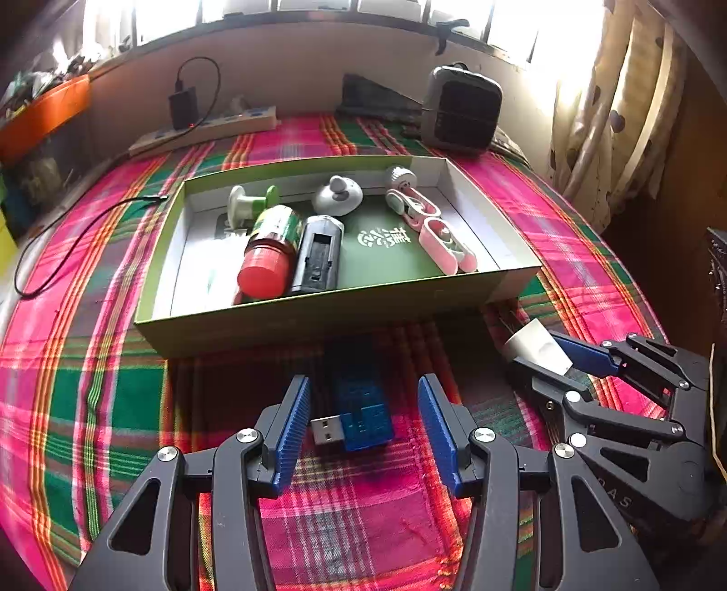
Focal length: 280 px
How far is the spot at pixel column 385, row 427 located from the spot at pixel column 154, row 342?
1. 4.0 centimetres
2. 8.4 centimetres
3. 5.8 centimetres
4. 12.1 centimetres
4
In this picture, how far from the camera is the spot at pixel column 154, row 342?
1. 11.3 centimetres
2. 7.9 centimetres
3. 3.8 centimetres
4. 5.5 centimetres
1
Please determine how far apart the spot at pixel column 320, row 482 and the spot at pixel column 299, row 486 are. Give it in centimeters.
1.0 centimetres
